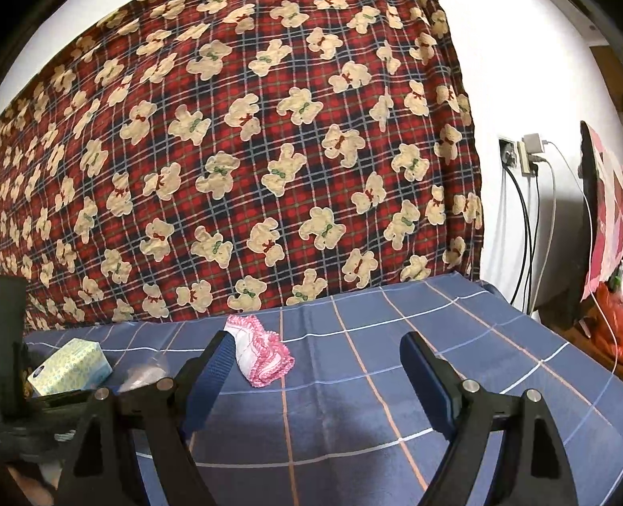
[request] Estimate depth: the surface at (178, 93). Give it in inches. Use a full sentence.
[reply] In camera coordinates, the surface at (178, 93) has a depth of 11.7 inches.
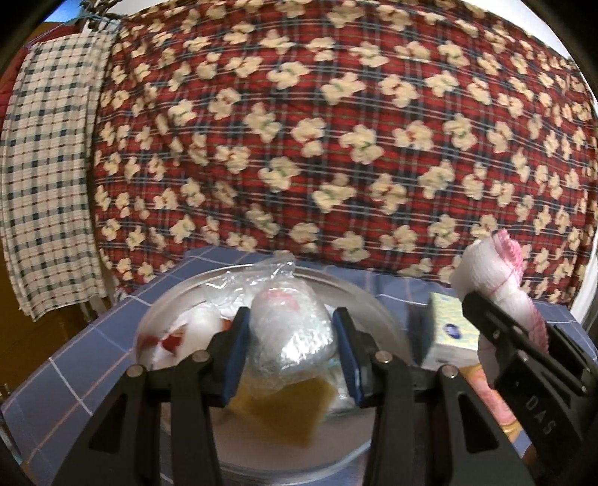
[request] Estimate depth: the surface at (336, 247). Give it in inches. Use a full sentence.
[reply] In camera coordinates, the surface at (336, 247) has a depth of 18.3 inches.
